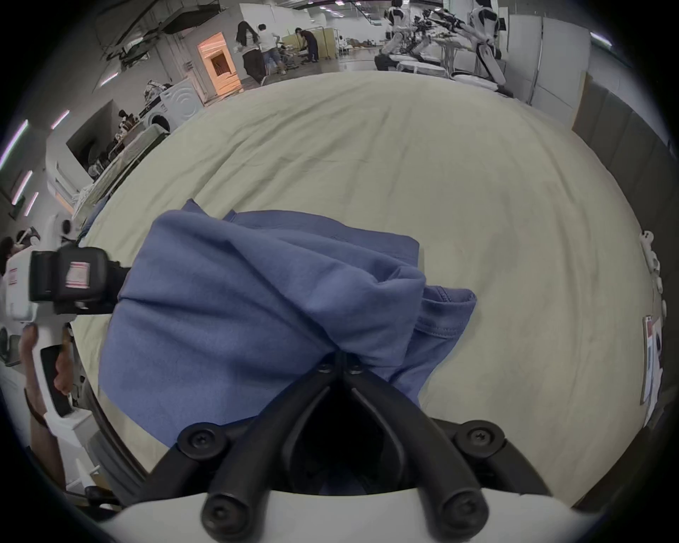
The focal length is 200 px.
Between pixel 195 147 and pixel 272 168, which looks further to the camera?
pixel 195 147

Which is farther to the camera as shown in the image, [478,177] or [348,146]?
[348,146]

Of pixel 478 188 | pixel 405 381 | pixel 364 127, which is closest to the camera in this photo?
pixel 405 381

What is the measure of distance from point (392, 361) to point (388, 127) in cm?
26.0

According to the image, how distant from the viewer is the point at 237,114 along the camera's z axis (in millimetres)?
369

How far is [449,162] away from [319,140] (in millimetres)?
148

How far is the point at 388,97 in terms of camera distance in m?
0.284

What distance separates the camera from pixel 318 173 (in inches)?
7.12

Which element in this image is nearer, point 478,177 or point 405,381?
point 405,381

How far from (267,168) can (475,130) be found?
0.296 m

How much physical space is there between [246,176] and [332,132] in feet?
0.396

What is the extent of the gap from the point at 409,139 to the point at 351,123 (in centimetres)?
8.6

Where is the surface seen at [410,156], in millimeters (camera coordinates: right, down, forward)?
(72, -116, 174)

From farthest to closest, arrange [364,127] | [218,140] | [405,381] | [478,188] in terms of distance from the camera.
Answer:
[218,140], [364,127], [478,188], [405,381]

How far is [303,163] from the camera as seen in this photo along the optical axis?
7.41 inches

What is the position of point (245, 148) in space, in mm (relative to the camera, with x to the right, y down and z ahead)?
(-134, -176, 232)

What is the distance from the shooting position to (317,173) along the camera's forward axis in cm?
18.1

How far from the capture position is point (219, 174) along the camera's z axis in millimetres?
208

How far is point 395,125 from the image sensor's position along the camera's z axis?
0.694 feet

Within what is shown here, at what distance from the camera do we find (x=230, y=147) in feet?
0.810

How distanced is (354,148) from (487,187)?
5.58 inches

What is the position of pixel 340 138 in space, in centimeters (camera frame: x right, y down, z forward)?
(0.1, -15.8, 20.4)

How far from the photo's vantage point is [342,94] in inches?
12.40
